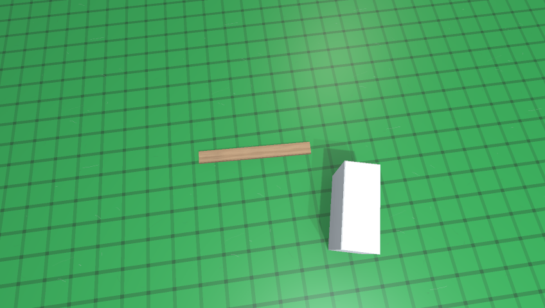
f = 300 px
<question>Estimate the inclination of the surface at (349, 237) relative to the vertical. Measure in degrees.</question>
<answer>90</answer>
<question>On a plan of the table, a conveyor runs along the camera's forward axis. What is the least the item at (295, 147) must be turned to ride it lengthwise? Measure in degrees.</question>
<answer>84</answer>
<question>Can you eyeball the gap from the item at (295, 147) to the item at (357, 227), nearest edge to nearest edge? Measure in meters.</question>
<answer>0.032</answer>
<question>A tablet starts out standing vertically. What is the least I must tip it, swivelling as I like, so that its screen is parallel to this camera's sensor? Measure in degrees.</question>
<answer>72</answer>
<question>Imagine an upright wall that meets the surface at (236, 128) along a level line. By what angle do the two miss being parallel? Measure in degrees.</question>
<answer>90</answer>
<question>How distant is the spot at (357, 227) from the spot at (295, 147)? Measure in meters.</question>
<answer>0.108</answer>
